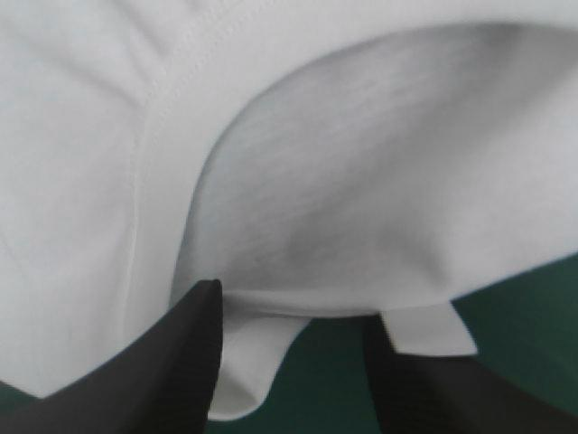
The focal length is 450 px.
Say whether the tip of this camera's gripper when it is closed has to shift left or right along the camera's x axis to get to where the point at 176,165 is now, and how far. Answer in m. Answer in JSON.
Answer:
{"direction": "left", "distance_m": 0.032}

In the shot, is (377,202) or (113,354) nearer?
(377,202)

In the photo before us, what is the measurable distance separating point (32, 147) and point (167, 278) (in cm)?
5.9

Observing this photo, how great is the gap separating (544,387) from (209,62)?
118 millimetres

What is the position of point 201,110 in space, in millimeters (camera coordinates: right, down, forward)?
(-22, -22, 114)

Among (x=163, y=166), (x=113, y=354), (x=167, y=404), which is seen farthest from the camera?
(x=113, y=354)

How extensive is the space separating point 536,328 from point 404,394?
0.150ft

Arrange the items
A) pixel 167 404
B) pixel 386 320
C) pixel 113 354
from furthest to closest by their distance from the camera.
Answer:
pixel 113 354 → pixel 386 320 → pixel 167 404

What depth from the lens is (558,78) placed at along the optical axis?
0.264ft

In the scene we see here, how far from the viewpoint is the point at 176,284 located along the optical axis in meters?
0.14

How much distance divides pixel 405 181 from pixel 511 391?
0.05m

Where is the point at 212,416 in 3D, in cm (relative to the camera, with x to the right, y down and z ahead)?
(-2.4, 7.0, 14.4)

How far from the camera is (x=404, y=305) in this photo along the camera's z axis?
4.04 inches

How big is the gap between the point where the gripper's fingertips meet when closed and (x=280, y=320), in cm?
1.0

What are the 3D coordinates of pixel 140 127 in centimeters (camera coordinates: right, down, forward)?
(-4.1, -1.9, 12.3)

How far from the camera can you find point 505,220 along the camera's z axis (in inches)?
3.66

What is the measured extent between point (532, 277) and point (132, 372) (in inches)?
3.54

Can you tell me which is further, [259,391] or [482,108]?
[259,391]

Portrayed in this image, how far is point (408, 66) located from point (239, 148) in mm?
46

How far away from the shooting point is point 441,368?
0.258 ft

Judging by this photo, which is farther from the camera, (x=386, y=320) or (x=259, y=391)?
(x=259, y=391)

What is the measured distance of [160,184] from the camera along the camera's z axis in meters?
0.13

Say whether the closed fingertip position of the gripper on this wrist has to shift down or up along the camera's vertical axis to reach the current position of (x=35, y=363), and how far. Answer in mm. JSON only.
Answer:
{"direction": "down", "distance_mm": 36}

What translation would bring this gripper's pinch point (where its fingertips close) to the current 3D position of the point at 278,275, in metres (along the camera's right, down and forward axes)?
(-0.004, -0.010, 0.002)

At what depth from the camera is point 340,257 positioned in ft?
0.38

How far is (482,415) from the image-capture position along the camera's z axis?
64 millimetres

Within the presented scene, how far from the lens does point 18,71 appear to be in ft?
0.42
